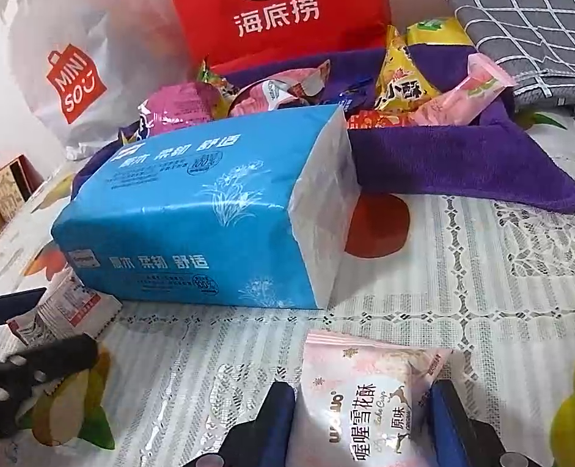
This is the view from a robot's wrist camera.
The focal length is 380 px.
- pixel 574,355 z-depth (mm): 102
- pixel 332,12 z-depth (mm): 341
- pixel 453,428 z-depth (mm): 78
